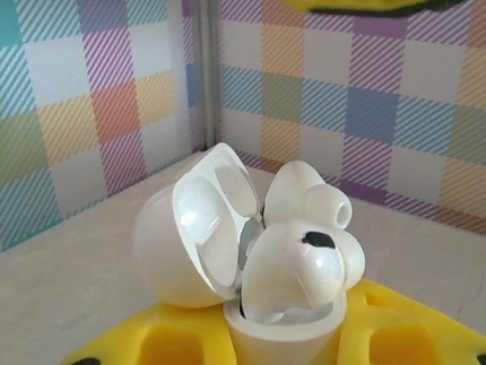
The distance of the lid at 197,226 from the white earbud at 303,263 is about two centimetres.
